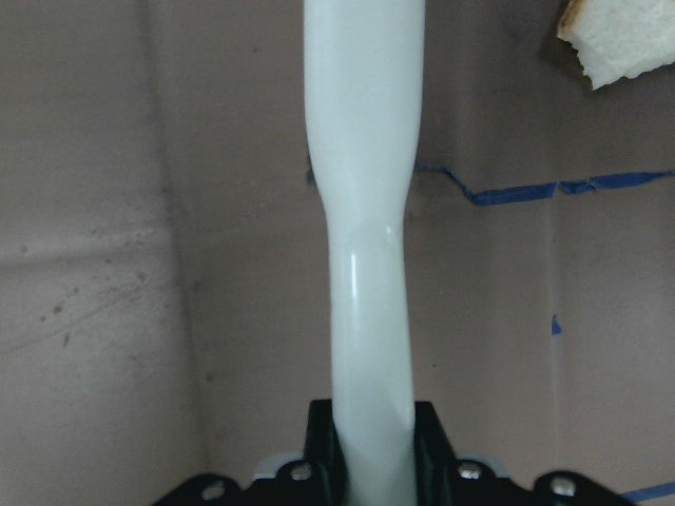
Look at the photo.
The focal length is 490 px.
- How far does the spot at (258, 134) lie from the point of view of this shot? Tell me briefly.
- From where the picture was taken, the spot at (258, 134) is about 30.7 cm away.
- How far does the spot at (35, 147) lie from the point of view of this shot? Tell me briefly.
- From where the picture was taken, the spot at (35, 147) is about 29.1 cm away.
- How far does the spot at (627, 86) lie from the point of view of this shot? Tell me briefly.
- From where the picture was taken, the spot at (627, 86) is about 33.7 cm away.
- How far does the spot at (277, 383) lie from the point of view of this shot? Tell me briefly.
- From where the picture was taken, the spot at (277, 383) is about 32.6 cm away.
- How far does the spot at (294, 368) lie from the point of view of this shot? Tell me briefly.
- From where the picture was taken, the spot at (294, 368) is about 32.7 cm away.
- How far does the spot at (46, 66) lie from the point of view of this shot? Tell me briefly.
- From where the picture was taken, the spot at (46, 66) is about 28.6 cm away.
